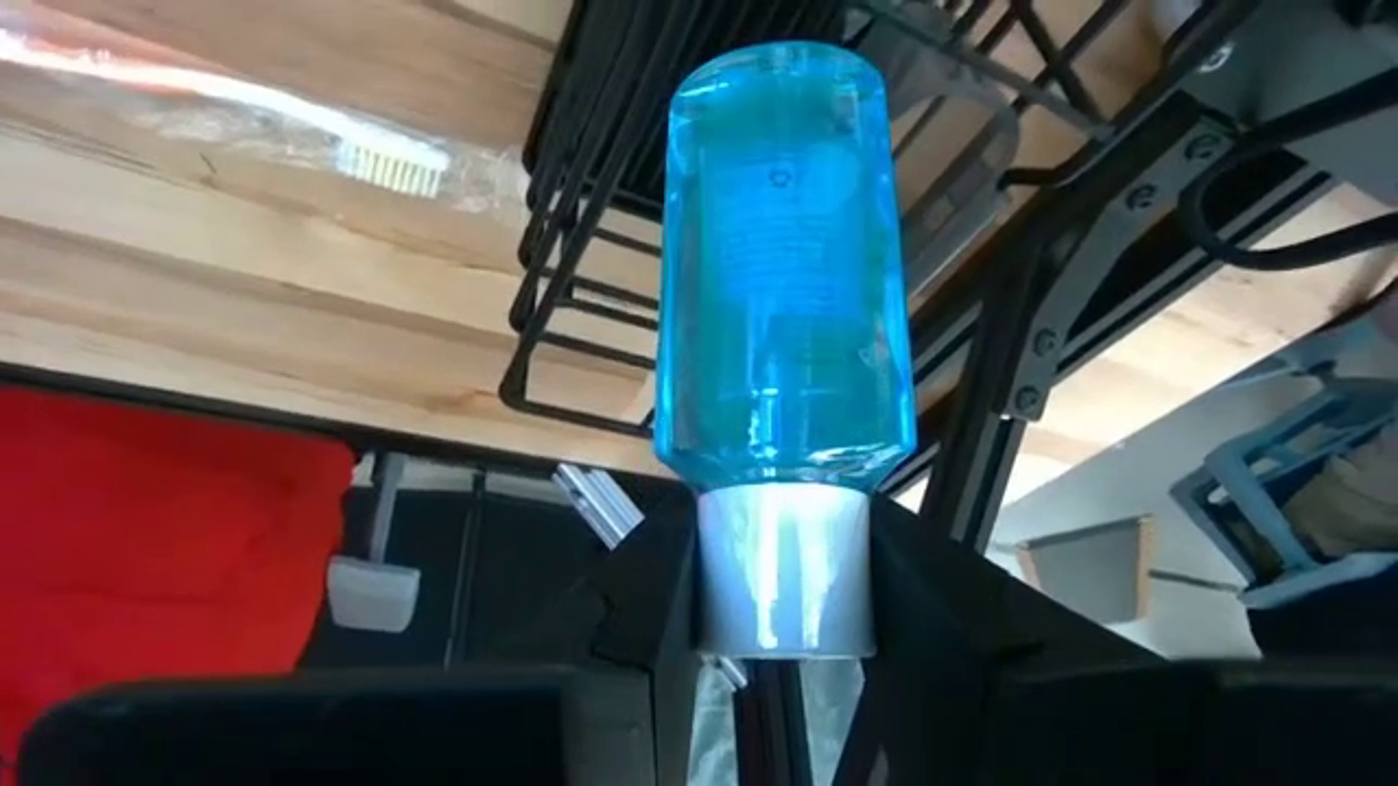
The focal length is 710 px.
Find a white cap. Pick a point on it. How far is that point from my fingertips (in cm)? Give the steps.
Where the fingertips would meet: at (782, 512), depth: about 10.9 cm
White cap: at (783, 531), depth: about 8.3 cm
Forward = object depth - fingertip depth = 8.3 - 10.9 = -2.6 cm
Right of the fingertips: about -0.2 cm
Down from the fingertips: about -0.2 cm
Distance = sqrt(forward^2 + right^2 + down^2) = sqrt((-2.6)^2 + (-0.2)^2 + (-0.2)^2) = 2.6 cm
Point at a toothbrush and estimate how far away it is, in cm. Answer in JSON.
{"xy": [385, 160], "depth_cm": 21.6}
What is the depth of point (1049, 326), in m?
0.249
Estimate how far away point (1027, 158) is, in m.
0.236
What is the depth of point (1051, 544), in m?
2.628
